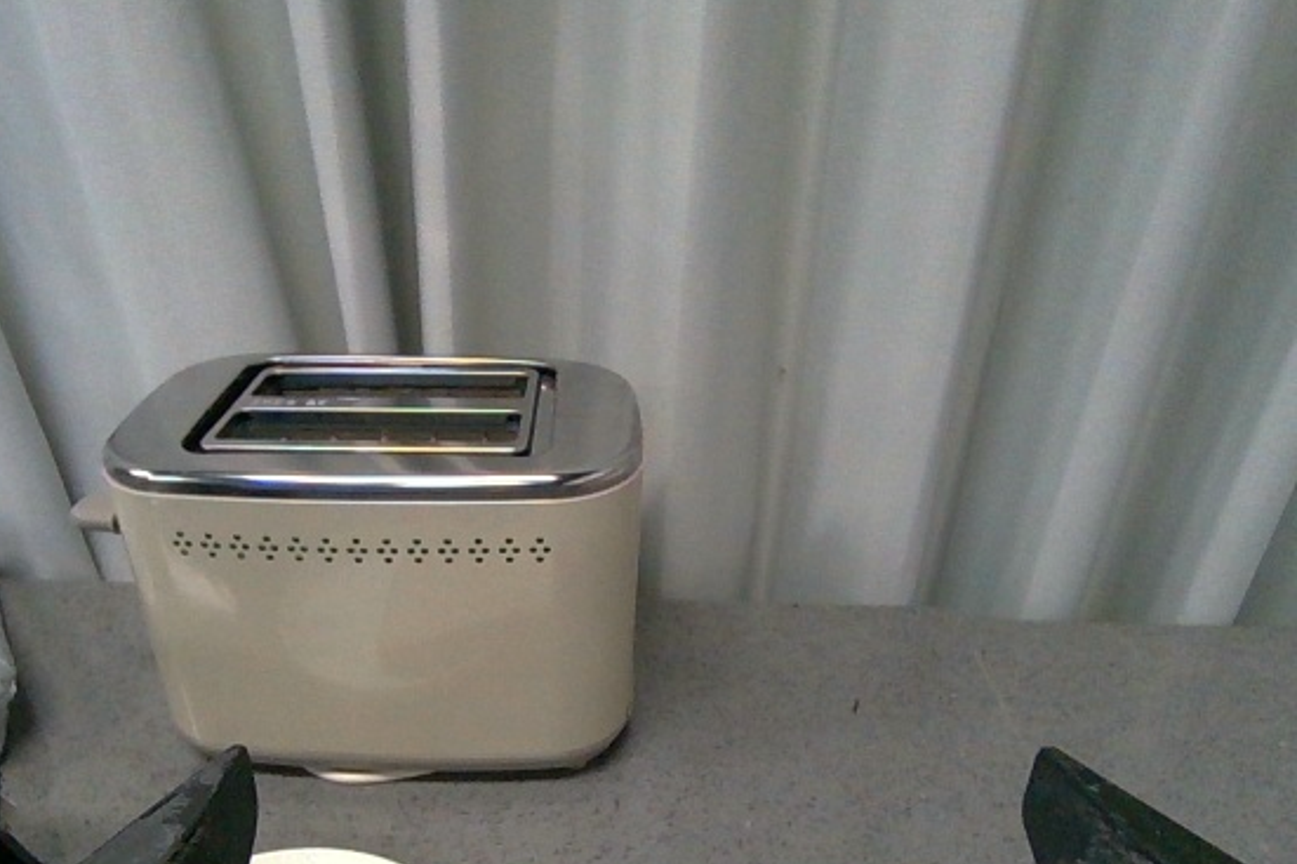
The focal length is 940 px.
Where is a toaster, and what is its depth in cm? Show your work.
Position in the image: (384, 549)
Edge pixels: (132, 567), (636, 567)
Apparent size = 636 - 132 = 504 px
Actual size ≈ 23.4 cm
Distance = focal length × actual size / apparent size = 940 × 23.4 / 504 = 43.6 cm
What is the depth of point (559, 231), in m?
0.575
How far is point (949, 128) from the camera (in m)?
0.483
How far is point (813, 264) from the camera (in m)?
0.570
